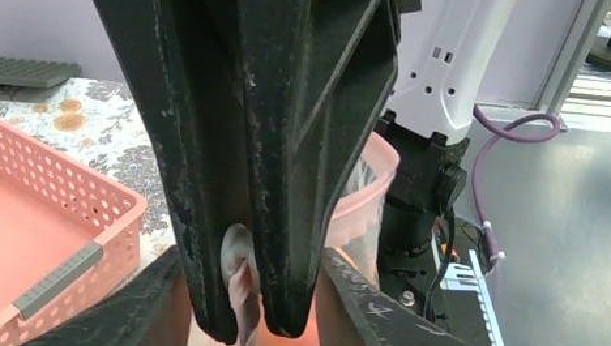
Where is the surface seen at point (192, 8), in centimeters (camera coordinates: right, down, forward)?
(-2.2, -3.2, 10.7)

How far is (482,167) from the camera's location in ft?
2.35

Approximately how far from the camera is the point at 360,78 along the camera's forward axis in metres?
0.14

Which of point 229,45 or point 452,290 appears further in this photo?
point 452,290

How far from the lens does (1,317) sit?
1.222 feet

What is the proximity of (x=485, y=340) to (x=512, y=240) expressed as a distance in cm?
14.8

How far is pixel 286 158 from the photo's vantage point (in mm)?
102

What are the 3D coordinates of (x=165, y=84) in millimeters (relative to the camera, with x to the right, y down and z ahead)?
(-26, -16, 103)

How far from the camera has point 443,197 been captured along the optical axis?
0.51 m

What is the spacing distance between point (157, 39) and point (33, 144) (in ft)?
1.62

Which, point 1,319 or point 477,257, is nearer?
point 1,319

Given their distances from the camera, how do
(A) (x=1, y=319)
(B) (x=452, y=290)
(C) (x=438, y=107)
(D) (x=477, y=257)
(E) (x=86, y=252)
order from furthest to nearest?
(D) (x=477, y=257), (B) (x=452, y=290), (C) (x=438, y=107), (E) (x=86, y=252), (A) (x=1, y=319)

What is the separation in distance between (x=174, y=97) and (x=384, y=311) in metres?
0.05

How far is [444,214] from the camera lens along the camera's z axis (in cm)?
52.2

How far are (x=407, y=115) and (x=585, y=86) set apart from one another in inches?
22.58

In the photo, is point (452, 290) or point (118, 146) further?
point (118, 146)

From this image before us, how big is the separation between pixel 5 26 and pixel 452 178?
66.8cm

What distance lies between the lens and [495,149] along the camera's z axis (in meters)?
0.75

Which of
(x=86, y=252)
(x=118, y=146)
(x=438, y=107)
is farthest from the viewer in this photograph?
(x=118, y=146)

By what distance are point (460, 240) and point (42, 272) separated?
422 millimetres

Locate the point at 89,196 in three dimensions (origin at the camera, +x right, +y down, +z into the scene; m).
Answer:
(-0.208, 0.023, 0.523)

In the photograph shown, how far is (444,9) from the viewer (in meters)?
0.45

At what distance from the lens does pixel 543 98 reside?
0.84 meters
